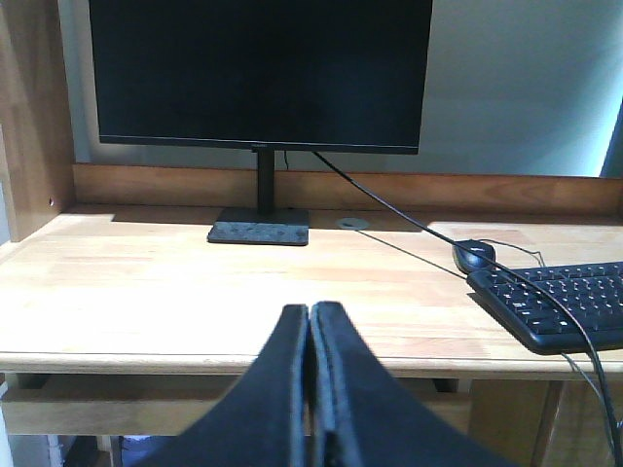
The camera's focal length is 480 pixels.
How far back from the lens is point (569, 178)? Roughly 101.6 centimetres
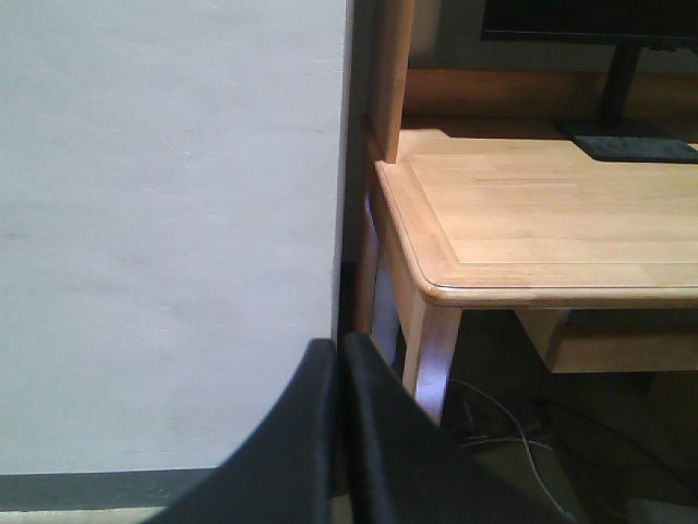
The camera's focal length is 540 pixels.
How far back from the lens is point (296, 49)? Roughly 66.0 centimetres
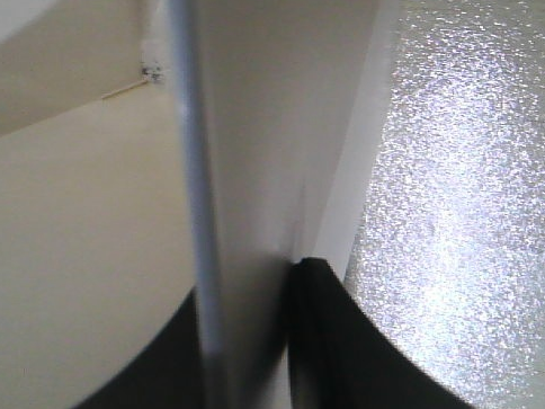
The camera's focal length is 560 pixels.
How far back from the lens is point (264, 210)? Roughly 8.8 centimetres
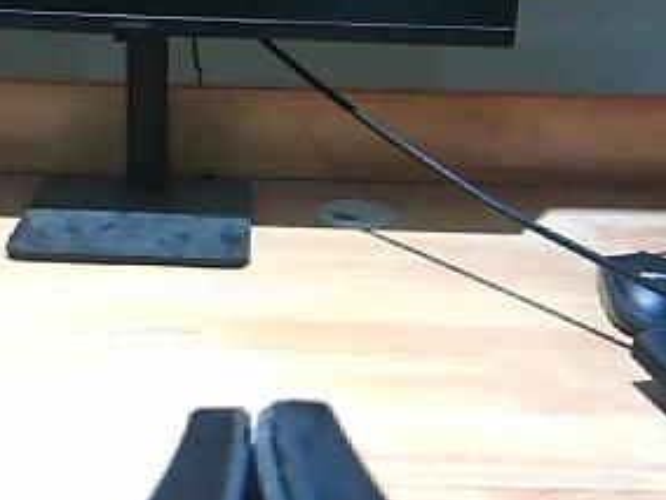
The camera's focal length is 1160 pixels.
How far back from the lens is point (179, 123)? Roughly 97.7 centimetres
